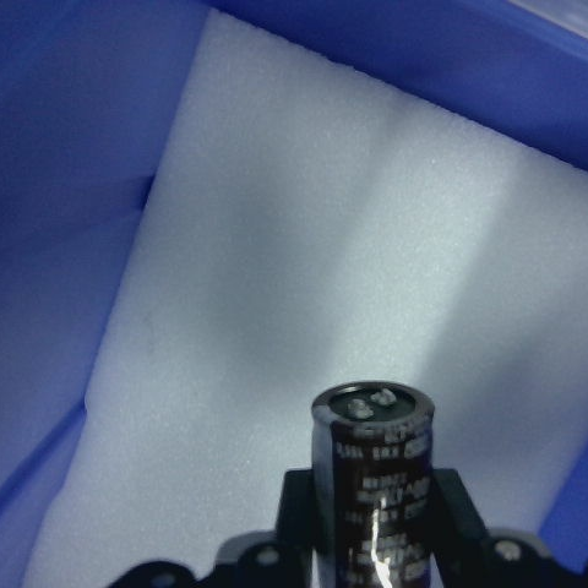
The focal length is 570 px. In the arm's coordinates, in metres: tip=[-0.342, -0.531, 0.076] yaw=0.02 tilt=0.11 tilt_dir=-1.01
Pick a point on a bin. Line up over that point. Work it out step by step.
Bin: at (58, 92)
Going straight down, the gripper lands at: (371, 503)
Gap right in the image: about -0.067 m
Gap up in the image: about 0.108 m
Image right, in the arm's axes = (cos(yaw), sin(yaw)) = (cos(0.02), sin(0.02)) = (1.000, 0.020)
Image up, in the arm's axes = (-sin(yaw), cos(yaw)) = (-0.020, 1.000)
Move = gap right * image right + gap up * image up = -0.067 * (1.000, 0.020) + 0.108 * (-0.020, 1.000) = (-0.069, 0.107) m
New position = tip + move = (-0.342, -0.531) + (-0.069, 0.107) = (-0.411, -0.424) m
Distance to move = sqrt((-0.069)^2 + 0.107^2) = 0.127 m
Lined up already (within 0.02 m)? 0.127 >= 0.02, so no
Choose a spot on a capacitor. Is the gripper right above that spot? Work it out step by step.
Capacitor: at (373, 425)
Going straight down, the gripper lands at: (371, 503)
Gap right in the image: about -0.003 m
Gap up in the image: about 0.036 m
Image right, in the arm's axes = (cos(yaw), sin(yaw)) = (cos(0.02), sin(0.02)) = (1.000, 0.020)
Image up, in the arm's axes = (-sin(yaw), cos(yaw)) = (-0.020, 1.000)
Move = gap right * image right + gap up * image up = -0.003 * (1.000, 0.020) + 0.036 * (-0.020, 1.000) = (-0.004, 0.036) m
New position = tip + move = (-0.342, -0.531) + (-0.004, 0.036) = (-0.346, -0.495) m
Distance to move = sqrt((-0.004)^2 + 0.036^2) = 0.036 m
Lined up (within 0.02 m)? 0.036 >= 0.02, so no
